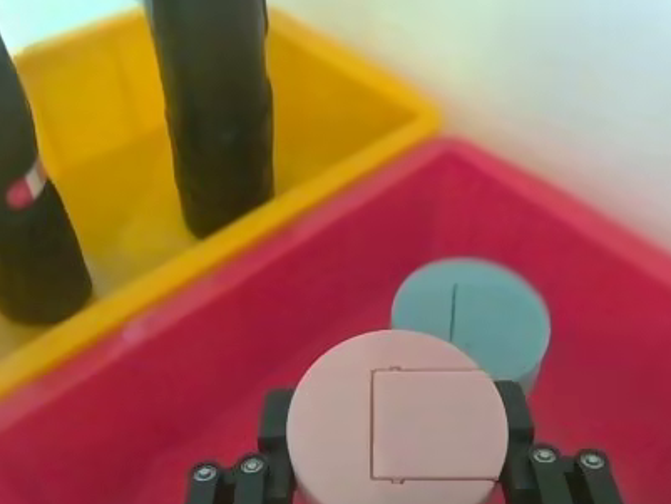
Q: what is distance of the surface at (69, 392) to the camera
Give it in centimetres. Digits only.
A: 19.9
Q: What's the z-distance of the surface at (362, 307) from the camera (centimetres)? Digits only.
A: 30.2
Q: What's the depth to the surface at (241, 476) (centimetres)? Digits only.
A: 14.1
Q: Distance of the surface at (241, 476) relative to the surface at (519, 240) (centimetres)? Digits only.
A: 17.4
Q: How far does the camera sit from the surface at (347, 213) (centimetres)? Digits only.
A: 25.4
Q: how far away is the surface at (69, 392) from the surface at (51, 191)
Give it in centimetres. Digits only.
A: 9.8
